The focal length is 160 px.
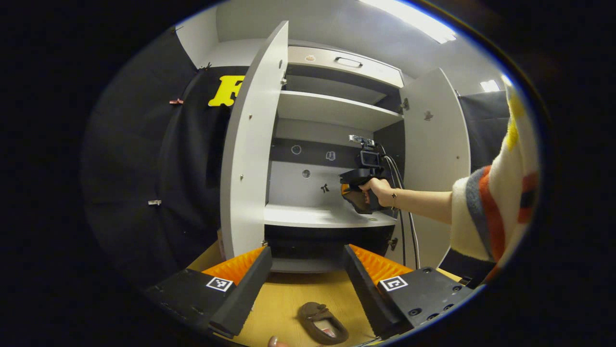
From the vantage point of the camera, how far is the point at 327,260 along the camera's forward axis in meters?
0.492

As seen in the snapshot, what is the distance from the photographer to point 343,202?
736mm

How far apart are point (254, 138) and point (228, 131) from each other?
3.70 inches

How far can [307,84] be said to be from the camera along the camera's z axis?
1.978 ft

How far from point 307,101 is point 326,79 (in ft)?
0.625

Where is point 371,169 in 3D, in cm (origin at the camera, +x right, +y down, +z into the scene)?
(18.5, -1.8, 41.7)

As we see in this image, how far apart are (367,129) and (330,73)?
0.367 meters

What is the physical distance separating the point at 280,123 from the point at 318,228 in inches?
24.02

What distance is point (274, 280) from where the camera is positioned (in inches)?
18.41

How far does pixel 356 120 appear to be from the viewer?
2.028 ft

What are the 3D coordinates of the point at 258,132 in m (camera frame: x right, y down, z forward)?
(-0.094, -0.092, 0.275)

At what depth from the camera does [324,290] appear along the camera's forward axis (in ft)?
1.379

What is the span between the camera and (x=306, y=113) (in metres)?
0.604

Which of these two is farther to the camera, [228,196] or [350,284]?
[350,284]

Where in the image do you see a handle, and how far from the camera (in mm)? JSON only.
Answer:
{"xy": [347, 61], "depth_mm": 451}

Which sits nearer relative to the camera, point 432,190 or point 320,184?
point 432,190

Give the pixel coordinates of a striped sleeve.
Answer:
(491, 207)

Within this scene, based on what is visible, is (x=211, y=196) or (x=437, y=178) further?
(x=211, y=196)

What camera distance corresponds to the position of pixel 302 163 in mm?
717
